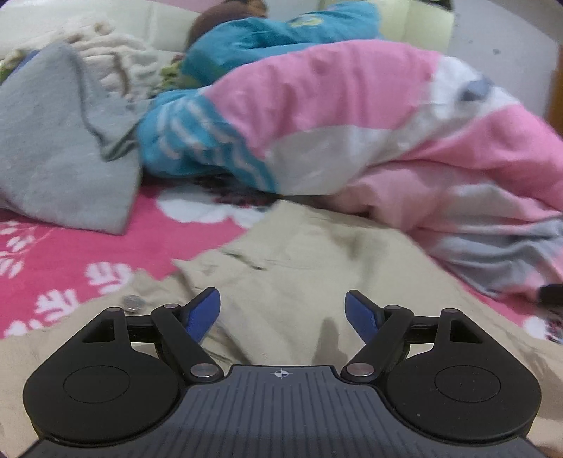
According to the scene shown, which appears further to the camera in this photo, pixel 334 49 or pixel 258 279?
pixel 334 49

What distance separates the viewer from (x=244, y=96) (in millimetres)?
247

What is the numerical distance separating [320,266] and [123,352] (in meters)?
0.189

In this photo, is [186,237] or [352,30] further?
[352,30]

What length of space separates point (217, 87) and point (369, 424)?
294 millimetres

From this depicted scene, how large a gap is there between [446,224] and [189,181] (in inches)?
13.46

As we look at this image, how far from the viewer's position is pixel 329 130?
259 millimetres

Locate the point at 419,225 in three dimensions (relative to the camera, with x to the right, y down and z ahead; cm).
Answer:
(16.8, -0.7, 29.4)

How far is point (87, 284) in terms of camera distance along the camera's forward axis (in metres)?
0.155

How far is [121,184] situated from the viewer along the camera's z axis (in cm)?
24.6

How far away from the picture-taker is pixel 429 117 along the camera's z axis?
224 millimetres

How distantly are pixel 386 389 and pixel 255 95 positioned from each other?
27.2 cm

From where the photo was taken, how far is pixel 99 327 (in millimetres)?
76

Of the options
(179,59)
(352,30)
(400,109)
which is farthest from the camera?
(179,59)

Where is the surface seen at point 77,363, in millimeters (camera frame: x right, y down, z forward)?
(-61, 39, 52)

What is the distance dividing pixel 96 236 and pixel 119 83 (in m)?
0.400

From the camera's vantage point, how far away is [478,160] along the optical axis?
9.23 inches

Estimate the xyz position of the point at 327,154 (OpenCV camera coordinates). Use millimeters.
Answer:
(47, -82, 269)

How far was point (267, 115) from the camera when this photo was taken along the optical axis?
0.845 feet

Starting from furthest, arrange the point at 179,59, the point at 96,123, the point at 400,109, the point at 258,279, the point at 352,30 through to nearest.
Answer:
the point at 179,59 → the point at 352,30 → the point at 96,123 → the point at 400,109 → the point at 258,279

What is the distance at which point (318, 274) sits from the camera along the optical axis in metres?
0.222

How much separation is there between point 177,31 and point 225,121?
83.3 cm

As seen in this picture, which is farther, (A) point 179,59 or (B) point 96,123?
(A) point 179,59
